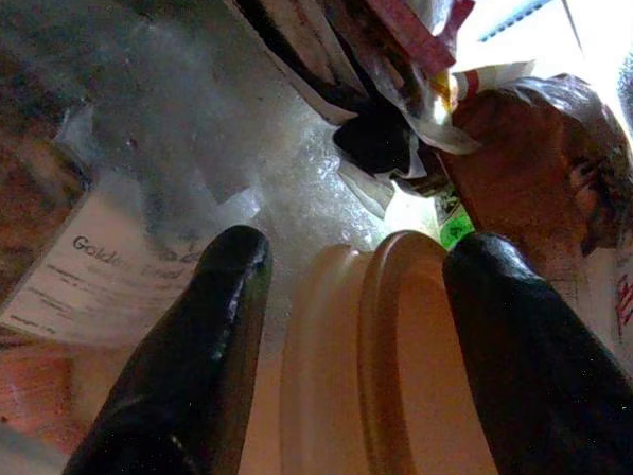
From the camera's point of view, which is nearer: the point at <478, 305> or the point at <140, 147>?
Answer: the point at <478, 305>
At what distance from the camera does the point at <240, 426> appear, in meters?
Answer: 0.071 m
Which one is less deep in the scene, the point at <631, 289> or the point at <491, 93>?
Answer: the point at <491, 93>
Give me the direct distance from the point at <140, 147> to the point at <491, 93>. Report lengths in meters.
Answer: 0.169 m
